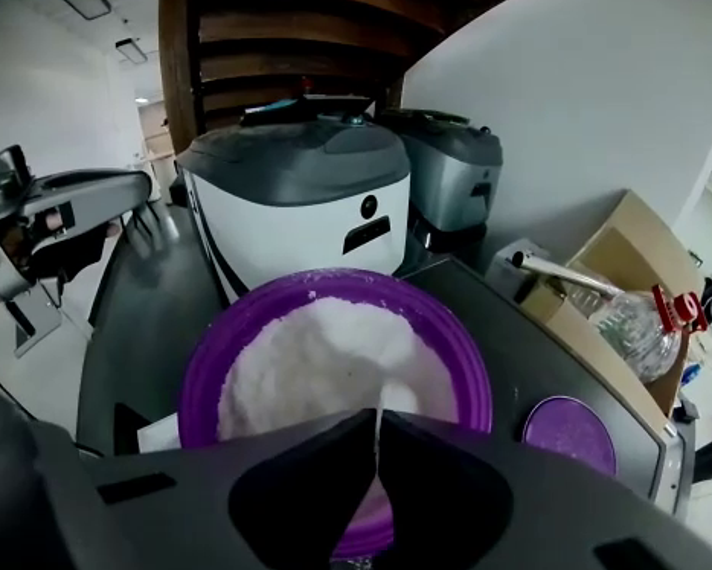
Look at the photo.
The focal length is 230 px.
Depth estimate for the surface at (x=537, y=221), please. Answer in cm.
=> 96.4 cm.
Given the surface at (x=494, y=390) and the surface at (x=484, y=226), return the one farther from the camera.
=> Farther: the surface at (x=484, y=226)
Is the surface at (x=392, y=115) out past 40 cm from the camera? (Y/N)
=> Y
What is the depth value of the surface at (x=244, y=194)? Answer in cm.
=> Estimated at 36.9 cm.
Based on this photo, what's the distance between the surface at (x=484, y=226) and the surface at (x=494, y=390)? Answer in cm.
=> My estimate is 106.2 cm.
